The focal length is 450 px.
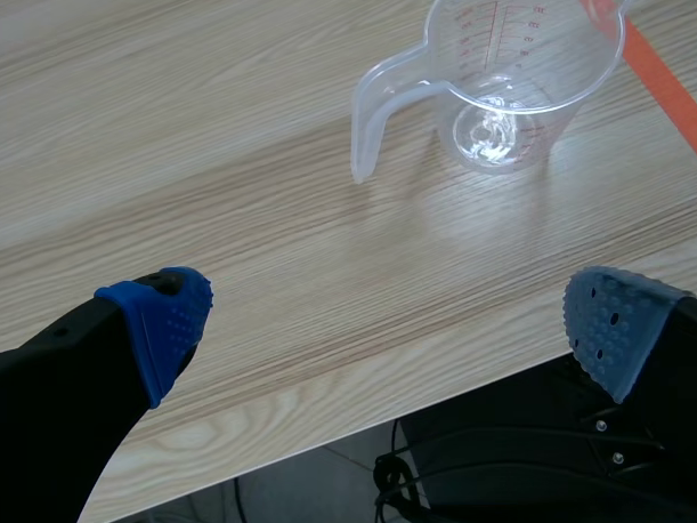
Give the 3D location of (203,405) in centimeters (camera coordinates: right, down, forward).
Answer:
(-8.6, 8.6, 26.6)

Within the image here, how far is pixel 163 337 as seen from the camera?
0.304 ft

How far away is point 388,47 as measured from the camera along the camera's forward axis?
1.103 ft

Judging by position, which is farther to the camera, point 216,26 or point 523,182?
point 216,26

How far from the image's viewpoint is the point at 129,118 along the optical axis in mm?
352

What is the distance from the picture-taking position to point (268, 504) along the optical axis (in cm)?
85.6

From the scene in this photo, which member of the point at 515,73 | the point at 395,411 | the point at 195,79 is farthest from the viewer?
the point at 195,79

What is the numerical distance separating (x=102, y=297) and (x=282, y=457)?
7.67 inches

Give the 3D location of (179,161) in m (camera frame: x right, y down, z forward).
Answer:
(-0.124, -0.073, 0.330)

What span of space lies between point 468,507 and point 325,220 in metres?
0.283

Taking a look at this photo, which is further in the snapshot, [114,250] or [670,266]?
[114,250]

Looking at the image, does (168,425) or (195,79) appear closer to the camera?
(168,425)

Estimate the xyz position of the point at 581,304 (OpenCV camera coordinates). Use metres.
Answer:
(0.054, 0.010, 0.103)

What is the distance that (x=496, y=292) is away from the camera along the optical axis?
0.261m

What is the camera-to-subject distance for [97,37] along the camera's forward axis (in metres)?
0.389

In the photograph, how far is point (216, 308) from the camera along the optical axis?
28.6 cm

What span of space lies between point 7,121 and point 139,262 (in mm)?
193

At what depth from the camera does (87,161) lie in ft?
1.128

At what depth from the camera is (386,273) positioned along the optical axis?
276 millimetres

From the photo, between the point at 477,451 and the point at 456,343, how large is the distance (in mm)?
189

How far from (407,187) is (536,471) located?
0.267 m

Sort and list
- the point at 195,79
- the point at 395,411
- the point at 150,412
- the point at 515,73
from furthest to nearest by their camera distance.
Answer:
the point at 195,79, the point at 515,73, the point at 150,412, the point at 395,411
